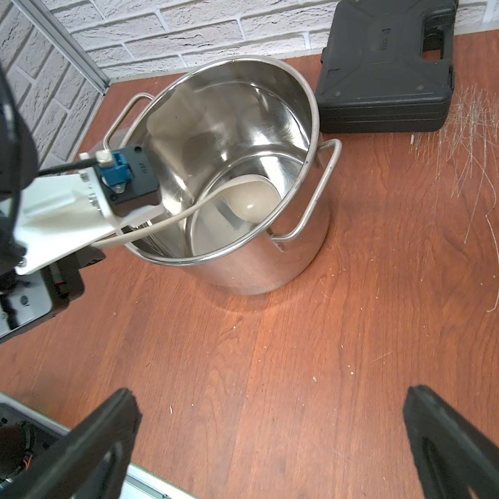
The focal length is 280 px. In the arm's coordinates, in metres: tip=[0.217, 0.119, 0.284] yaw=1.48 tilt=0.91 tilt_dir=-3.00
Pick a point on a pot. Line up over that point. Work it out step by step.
Pot: at (258, 267)
Going straight down, the gripper lands at: (340, 386)
Gap right in the picture ≈ -0.072 m
Gap up in the picture ≈ 0.115 m
Picture right, in the arm's axes = (cos(yaw), sin(yaw)) = (cos(1.48), sin(1.48)) = (0.091, 0.996)
Picture up, in the arm's axes = (-sin(yaw), cos(yaw)) = (-0.996, 0.091)
Move = gap right × picture right + gap up × picture up = -0.072 × (0.091, 0.996) + 0.115 × (-0.996, 0.091) = (-0.121, -0.061) m
Target = tip + move = (0.217, 0.119) + (-0.121, -0.061) = (0.096, 0.058) m
Distance to move = √((-0.121)² + (-0.061)²) = 0.136 m
Lined up already (within 0.02 m)? 0.136 ≥ 0.02, so no
